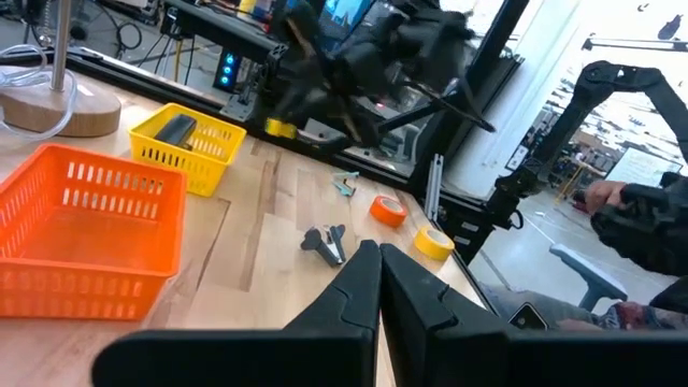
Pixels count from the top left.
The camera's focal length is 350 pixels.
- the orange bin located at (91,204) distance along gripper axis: 8 inches
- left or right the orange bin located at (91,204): left
